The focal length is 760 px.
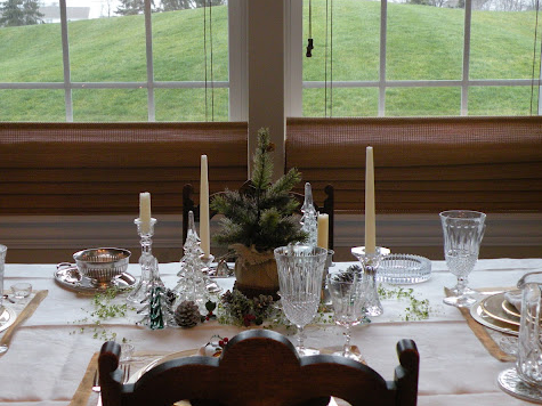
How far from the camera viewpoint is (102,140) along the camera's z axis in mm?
2844

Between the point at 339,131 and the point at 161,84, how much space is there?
719 millimetres

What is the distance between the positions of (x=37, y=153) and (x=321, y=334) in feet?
5.77

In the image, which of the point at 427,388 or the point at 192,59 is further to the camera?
the point at 192,59

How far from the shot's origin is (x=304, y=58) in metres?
2.96

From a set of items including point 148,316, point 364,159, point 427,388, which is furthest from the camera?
point 364,159

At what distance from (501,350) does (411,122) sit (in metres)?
1.63

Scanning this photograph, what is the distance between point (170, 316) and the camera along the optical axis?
4.92 feet

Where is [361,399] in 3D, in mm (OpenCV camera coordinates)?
(98, 214, 820)

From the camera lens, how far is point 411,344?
0.83 meters

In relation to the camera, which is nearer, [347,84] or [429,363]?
[429,363]

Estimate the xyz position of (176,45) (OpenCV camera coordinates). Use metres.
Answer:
(-0.37, -0.61, 2.95)

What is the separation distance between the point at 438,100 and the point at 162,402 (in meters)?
2.40

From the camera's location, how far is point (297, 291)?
122 centimetres

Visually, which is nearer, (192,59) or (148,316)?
(148,316)

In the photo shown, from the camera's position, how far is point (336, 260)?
2897 mm

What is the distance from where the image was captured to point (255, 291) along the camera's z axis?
157 centimetres

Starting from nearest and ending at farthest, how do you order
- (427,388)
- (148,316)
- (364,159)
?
(427,388), (148,316), (364,159)

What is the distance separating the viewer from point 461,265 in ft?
5.27

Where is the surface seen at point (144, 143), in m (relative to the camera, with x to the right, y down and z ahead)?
(-0.47, -0.22, 2.84)

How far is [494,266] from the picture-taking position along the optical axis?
1.94m

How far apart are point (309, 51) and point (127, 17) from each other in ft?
2.37

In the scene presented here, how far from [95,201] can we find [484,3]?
5.47 feet
